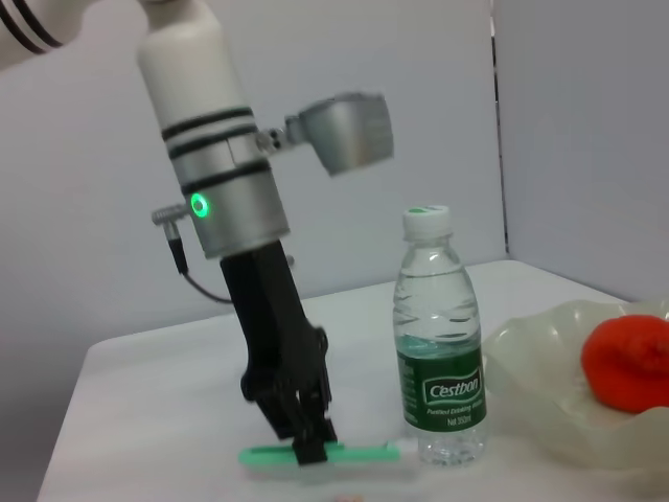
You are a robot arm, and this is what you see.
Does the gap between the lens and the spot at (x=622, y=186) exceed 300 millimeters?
yes
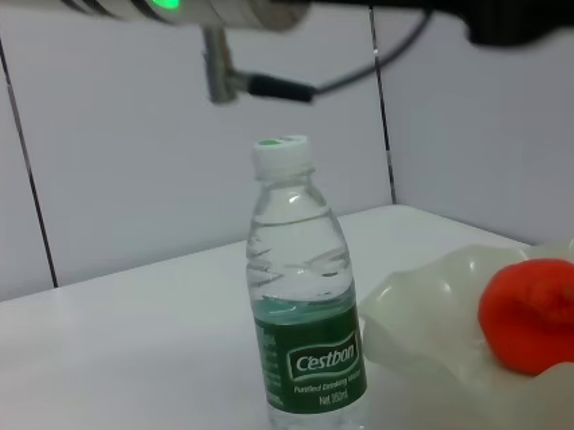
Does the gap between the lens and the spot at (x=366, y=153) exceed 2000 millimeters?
no
